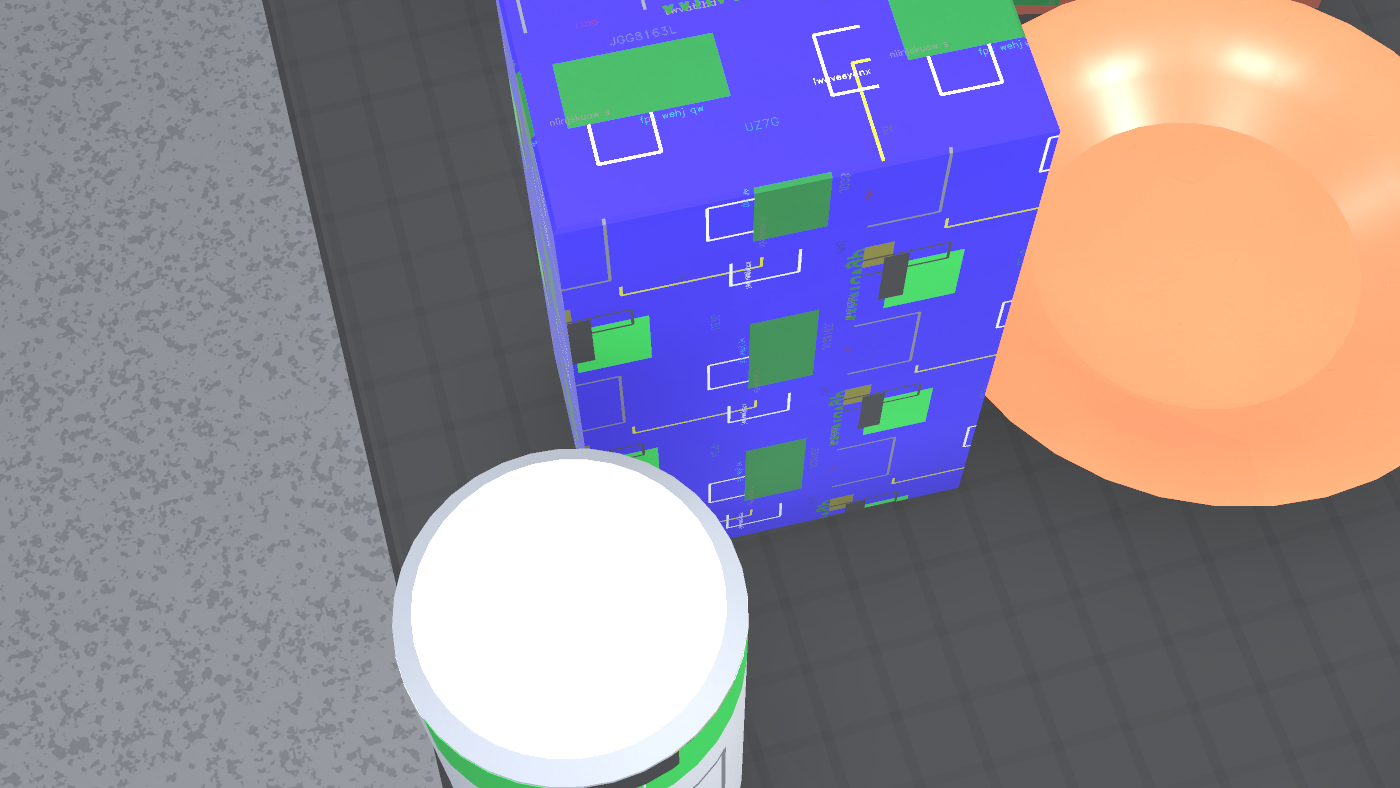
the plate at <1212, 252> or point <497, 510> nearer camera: point <497, 510>
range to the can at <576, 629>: 36.4 centimeters
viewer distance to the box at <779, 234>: 36.6 centimeters
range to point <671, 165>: 35.2 centimeters
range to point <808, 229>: 36.7 centimeters
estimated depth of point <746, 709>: 48.2 centimeters
